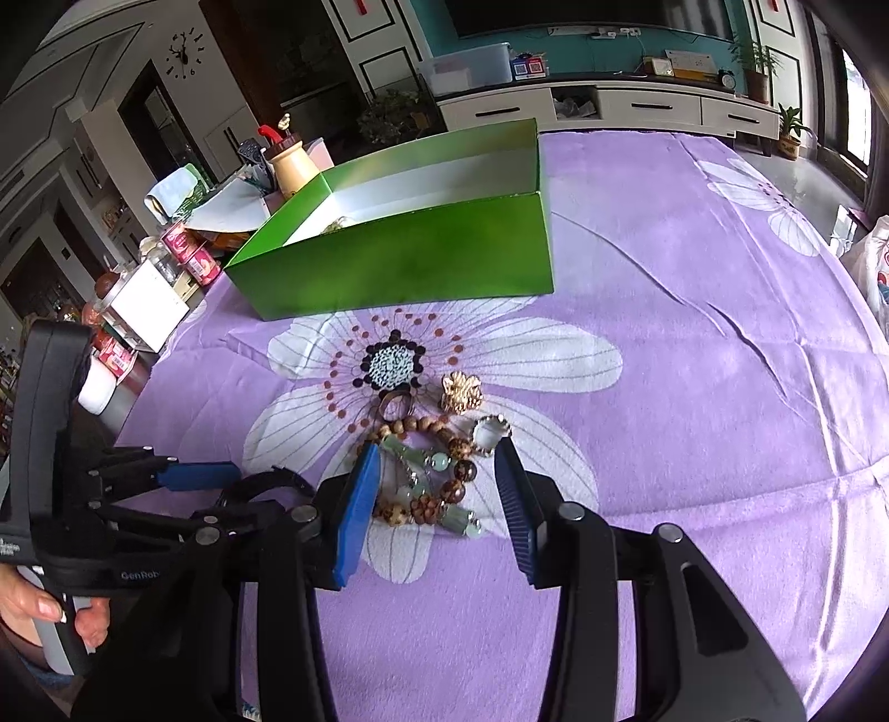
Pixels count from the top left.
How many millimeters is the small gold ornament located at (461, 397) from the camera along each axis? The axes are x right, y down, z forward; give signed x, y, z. (11, 19, 178)
